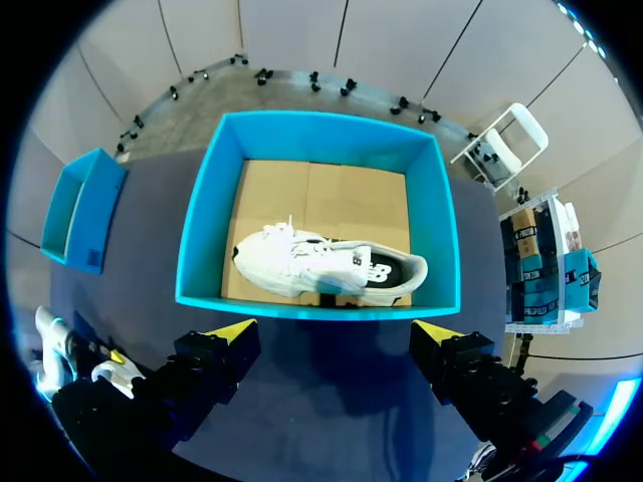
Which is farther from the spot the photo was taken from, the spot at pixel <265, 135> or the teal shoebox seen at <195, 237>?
the spot at pixel <265, 135>
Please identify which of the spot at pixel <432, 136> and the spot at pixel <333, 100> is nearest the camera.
the spot at pixel <432, 136>
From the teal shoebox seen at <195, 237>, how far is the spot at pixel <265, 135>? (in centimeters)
21.8 cm
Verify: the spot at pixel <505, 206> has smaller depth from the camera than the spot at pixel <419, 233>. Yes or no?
no
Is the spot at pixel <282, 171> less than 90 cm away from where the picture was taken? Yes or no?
yes
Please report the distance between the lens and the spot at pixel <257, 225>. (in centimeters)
37.2 cm
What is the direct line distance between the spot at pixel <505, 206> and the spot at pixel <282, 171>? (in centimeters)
213.2 cm
